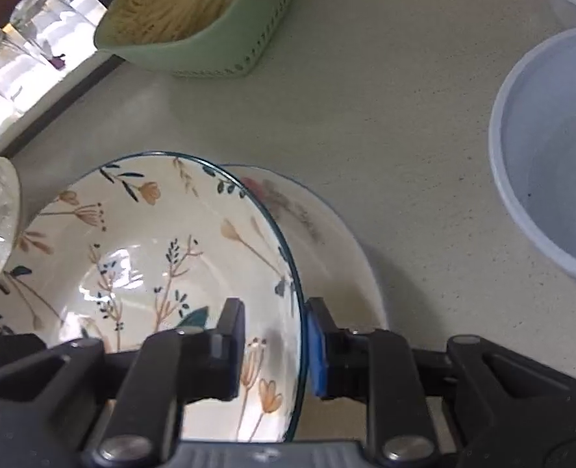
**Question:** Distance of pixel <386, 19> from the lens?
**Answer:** 27.7 cm, roughly.

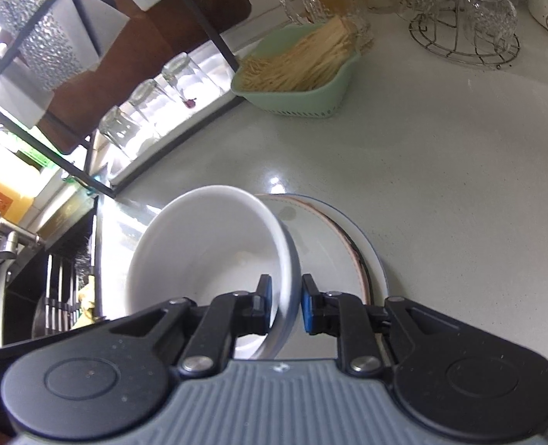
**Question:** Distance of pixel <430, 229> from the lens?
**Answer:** 21.3 cm, roughly.

